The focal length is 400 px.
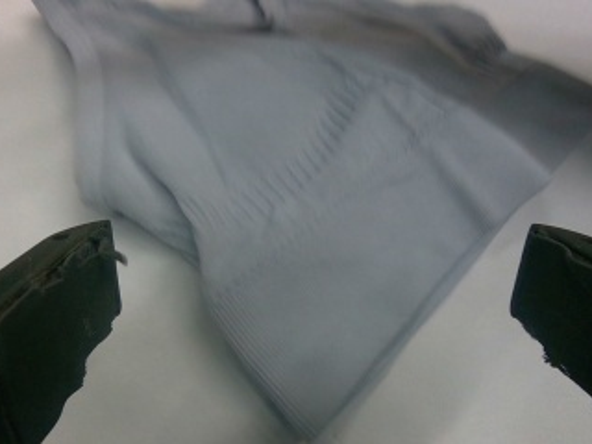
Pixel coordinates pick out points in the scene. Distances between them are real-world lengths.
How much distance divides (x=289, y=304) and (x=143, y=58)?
14.7cm

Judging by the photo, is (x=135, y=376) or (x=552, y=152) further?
(x=552, y=152)

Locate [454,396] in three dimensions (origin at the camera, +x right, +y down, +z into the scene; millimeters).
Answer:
(62, 69, 160)

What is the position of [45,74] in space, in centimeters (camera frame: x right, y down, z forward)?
(-15.7, -9.2, 24.3)

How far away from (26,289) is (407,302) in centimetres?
14.8

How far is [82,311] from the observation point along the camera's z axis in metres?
0.074

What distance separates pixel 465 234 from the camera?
0.195 meters

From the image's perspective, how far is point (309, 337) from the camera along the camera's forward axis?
5.99 inches

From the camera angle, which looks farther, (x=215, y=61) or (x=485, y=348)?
(x=215, y=61)

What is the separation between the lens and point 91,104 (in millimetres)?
180

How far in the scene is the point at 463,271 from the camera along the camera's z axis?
19.3 cm

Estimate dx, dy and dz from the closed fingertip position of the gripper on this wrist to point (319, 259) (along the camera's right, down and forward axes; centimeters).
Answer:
(0.5, 1.4, 5.5)

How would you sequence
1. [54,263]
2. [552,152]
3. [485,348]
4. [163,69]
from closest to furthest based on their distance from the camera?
1. [54,263]
2. [485,348]
3. [163,69]
4. [552,152]

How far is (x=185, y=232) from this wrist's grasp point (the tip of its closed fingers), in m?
0.074

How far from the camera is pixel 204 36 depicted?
0.216 metres

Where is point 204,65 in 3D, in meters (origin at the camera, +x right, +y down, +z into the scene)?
(-0.046, -0.079, 0.201)

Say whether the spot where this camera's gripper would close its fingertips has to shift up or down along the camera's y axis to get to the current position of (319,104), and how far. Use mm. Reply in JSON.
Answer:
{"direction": "up", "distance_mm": 60}

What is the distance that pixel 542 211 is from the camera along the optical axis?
0.222m

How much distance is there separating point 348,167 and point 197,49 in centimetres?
10.1

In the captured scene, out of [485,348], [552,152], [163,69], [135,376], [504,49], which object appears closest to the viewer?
[135,376]

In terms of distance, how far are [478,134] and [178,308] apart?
166mm

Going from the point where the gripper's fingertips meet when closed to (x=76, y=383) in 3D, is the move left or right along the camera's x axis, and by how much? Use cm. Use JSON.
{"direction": "left", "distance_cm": 4.6}

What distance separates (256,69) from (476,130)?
0.378 ft

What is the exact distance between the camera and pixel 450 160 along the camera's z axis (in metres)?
0.198

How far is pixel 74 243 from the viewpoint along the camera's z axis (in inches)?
3.01

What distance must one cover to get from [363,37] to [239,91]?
127mm
